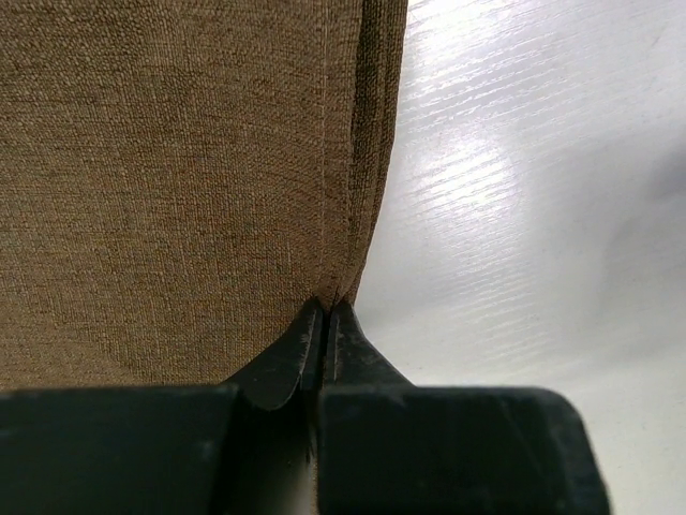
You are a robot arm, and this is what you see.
Can you tell how far the napkin at pixel <173, 182> is from the camera? No need to be exact. Tell me briefly.
About 13 centimeters.
Can you tell how far the surface at <397, 175> is from the camera? No need to be exact. Tell me briefly.
About 13 centimeters.
Can you tell how far the surface at <386, 144> is from the camera? No need to be exact. Tell me briefly.
About 12 centimeters.
Can you tell how far the surface at <181, 172> is from the camera? No need to be exact. Tell me briefly.
About 12 centimeters.
